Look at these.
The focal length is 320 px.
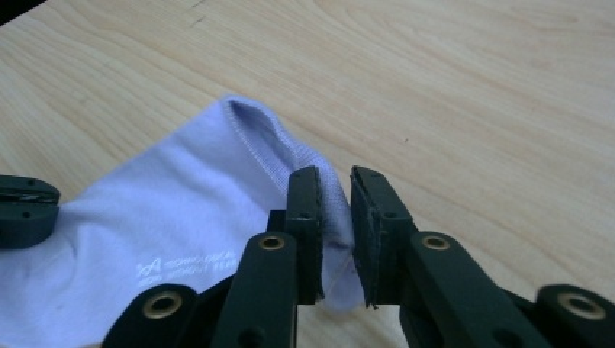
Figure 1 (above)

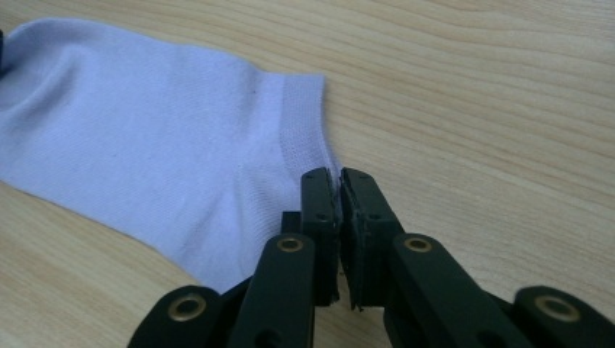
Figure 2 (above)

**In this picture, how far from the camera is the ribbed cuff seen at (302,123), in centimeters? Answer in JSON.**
{"answer_cm": 11.7}

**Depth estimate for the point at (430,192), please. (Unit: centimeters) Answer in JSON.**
{"answer_cm": 11.3}

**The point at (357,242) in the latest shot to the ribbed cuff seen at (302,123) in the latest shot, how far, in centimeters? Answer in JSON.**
{"answer_cm": 5.6}

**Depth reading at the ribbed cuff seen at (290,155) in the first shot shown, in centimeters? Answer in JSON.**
{"answer_cm": 11.5}

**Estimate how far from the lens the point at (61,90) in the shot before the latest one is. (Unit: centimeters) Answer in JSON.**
{"answer_cm": 21.7}

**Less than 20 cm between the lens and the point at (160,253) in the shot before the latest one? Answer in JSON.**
{"answer": true}

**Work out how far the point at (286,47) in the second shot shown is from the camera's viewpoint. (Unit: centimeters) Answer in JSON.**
{"answer_cm": 14.3}

